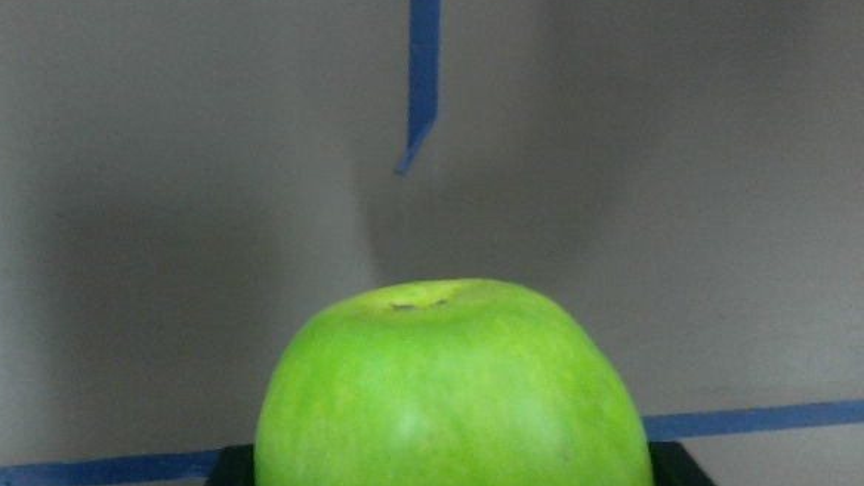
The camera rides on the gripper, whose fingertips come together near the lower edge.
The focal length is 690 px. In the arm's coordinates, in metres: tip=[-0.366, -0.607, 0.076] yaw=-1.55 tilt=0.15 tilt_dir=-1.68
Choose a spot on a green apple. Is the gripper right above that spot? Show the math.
Green apple: at (447, 426)
Where the gripper would land: (447, 464)
Gap right in the image ≈ -0.003 m
Gap up in the image ≈ 0.014 m
Image right, in the arm's axes = (cos(yaw), sin(yaw)) = (cos(-1.55), sin(-1.55)) = (0.021, -1.000)
Image up, in the arm's axes = (-sin(yaw), cos(yaw)) = (1.000, 0.021)
Move = gap right × image right + gap up × image up = -0.003 × (0.021, -1.000) + 0.014 × (1.000, 0.021) = (0.014, 0.003) m
Target = tip + move = (-0.366, -0.607) + (0.014, 0.003) = (-0.352, -0.604) m
Distance to move = √(0.014² + 0.003²) = 0.014 m
Lined up (within 0.02 m)? 0.014 < 0.02, so yes
